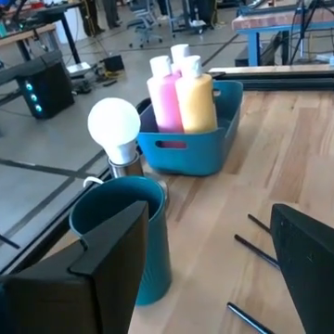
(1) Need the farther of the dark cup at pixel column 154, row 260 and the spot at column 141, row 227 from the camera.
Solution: the dark cup at pixel column 154, row 260
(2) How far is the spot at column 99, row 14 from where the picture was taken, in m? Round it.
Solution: 5.34 metres
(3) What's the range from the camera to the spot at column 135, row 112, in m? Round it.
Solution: 0.35 metres
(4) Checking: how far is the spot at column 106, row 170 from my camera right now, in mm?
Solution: 480 millimetres
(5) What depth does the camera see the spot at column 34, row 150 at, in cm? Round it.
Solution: 280 centimetres
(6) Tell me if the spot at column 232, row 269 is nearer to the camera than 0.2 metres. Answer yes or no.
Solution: no
